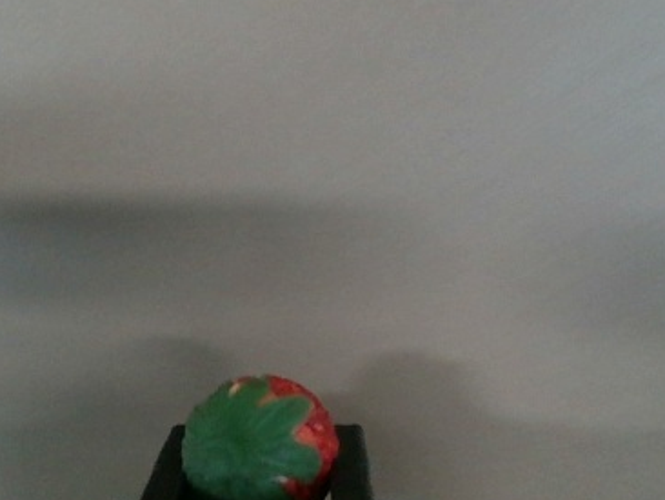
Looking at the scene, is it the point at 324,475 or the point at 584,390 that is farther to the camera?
the point at 584,390

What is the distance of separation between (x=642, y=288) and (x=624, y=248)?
0.038 feet

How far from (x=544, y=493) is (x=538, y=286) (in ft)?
0.189

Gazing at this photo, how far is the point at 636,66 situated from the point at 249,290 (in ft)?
0.397

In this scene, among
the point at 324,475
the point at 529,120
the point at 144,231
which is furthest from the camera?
the point at 144,231

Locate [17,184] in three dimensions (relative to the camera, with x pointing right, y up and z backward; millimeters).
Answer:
(-96, 20, -211)

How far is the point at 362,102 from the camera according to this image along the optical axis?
7.59 inches

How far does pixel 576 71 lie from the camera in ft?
0.602

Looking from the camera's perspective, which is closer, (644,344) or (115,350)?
(644,344)

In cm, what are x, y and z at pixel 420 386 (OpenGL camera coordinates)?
(2.4, -3.8, -20.0)

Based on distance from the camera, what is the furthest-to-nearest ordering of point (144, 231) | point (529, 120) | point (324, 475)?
point (144, 231), point (529, 120), point (324, 475)

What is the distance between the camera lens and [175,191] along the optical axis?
204 mm

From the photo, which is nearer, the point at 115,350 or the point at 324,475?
the point at 324,475

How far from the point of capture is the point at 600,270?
189 mm

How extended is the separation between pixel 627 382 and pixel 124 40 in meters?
0.170

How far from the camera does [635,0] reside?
0.588 feet

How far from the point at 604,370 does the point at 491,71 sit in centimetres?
8.5

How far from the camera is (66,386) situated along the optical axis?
0.711 ft

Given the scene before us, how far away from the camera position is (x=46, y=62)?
206 mm

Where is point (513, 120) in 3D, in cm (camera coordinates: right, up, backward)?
(4.8, 3.5, -18.7)

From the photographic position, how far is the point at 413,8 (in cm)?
18.8

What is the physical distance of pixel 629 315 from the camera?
0.189m

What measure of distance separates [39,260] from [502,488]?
5.94 inches
